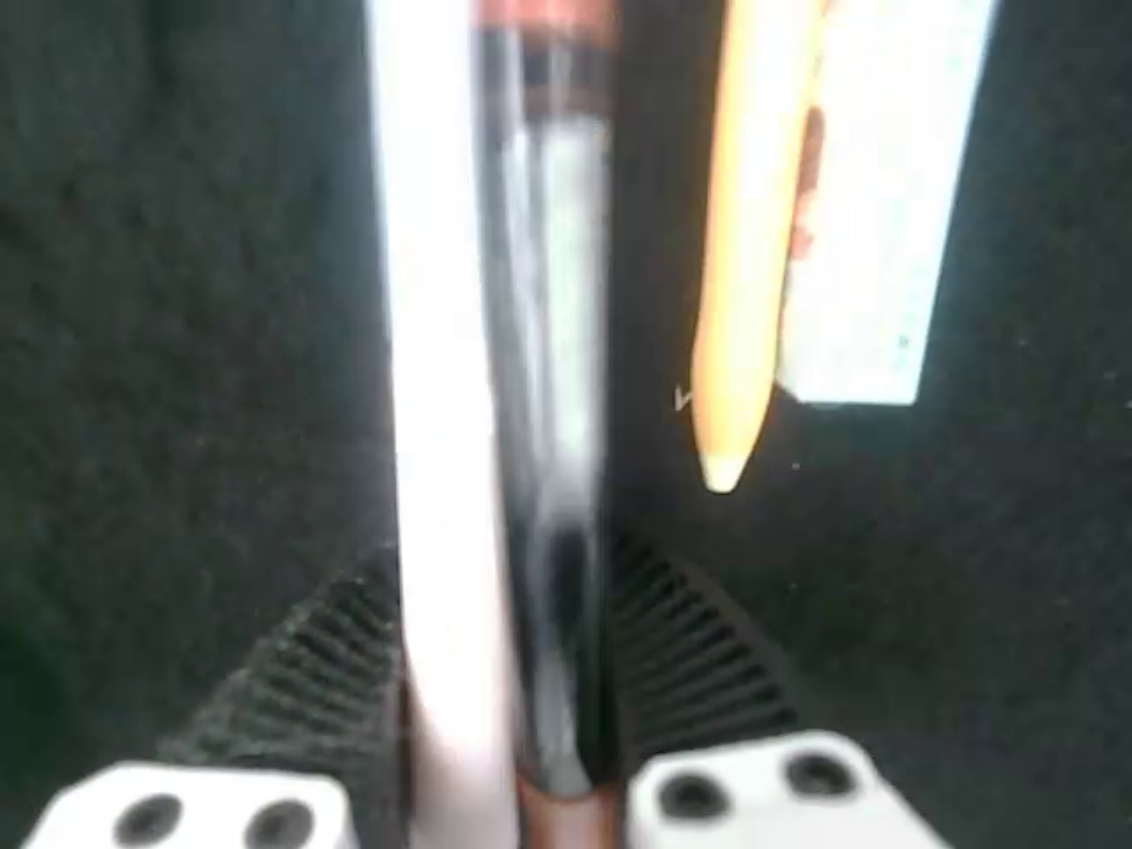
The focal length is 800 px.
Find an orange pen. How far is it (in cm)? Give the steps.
Location: (752, 230)
Opposite edges: (704, 239), (789, 248)
Size in the image = √((789 − 704)² + (248 − 239)²) = 85 px
Actual size ≈ 1.1 cm
Distance from the camera = focal length × actual size ÷ size in the image = 800 × 1.1 ÷ 85 = 10.4 cm
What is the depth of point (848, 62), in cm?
10.2
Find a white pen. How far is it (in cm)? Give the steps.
Location: (432, 354)
Opposite edges: (395, 426), (494, 421)
Size in the image = √((494 − 395)² + (426 − 421)²) = 99 px
Actual size ≈ 1.2 cm
Distance from the camera = focal length × actual size ÷ size in the image = 800 × 1.2 ÷ 99 = 9.7 cm
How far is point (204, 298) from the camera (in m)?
0.111
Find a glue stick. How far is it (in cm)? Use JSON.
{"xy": [885, 197], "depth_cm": 10.7}
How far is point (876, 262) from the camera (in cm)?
11.0
